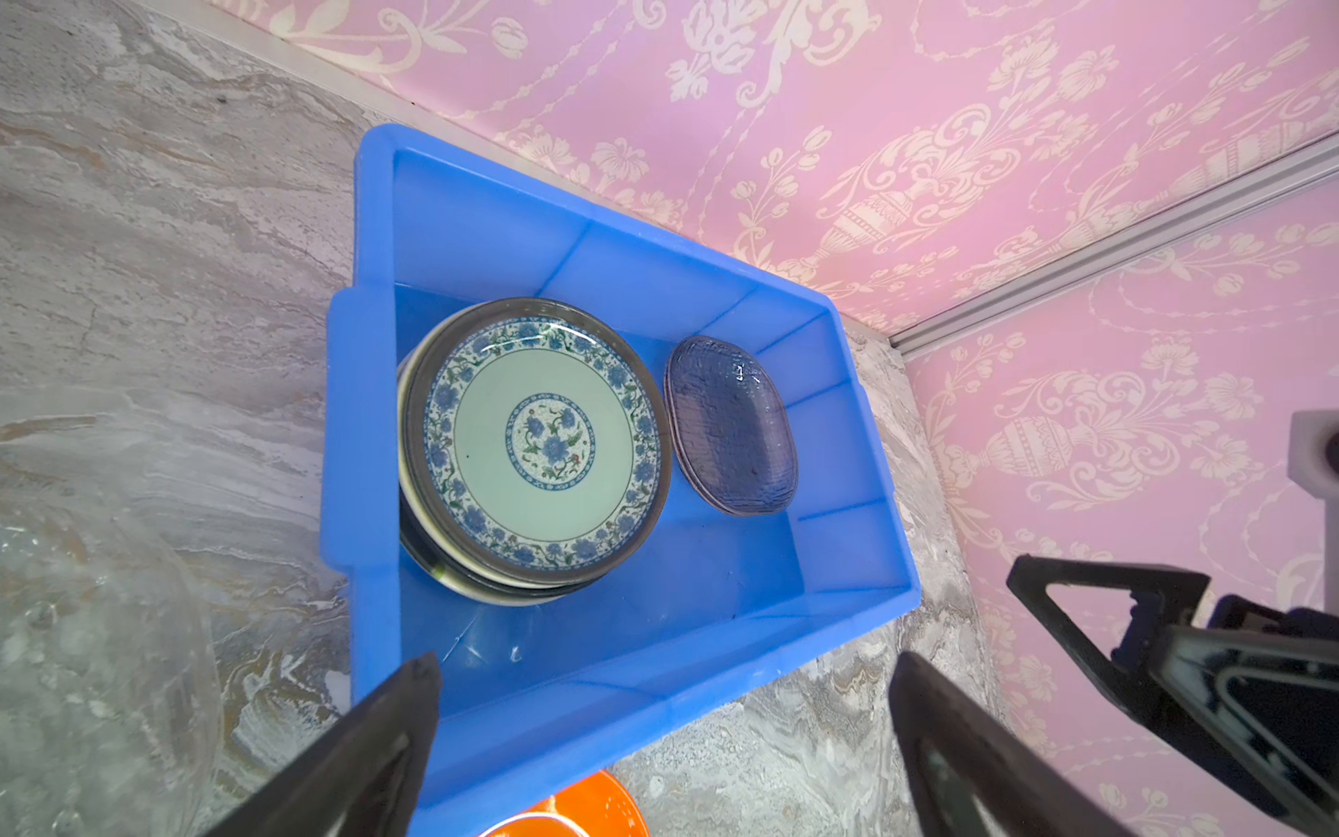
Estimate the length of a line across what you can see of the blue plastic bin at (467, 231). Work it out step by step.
Physical size ≈ 24.6 cm
Opposite edges: (492, 162), (667, 732)
Size in the image = sqrt((667 - 492)^2 + (732 - 162)^2) = 596 px
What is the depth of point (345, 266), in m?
0.260
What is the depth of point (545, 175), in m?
0.399
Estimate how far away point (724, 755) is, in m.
0.313
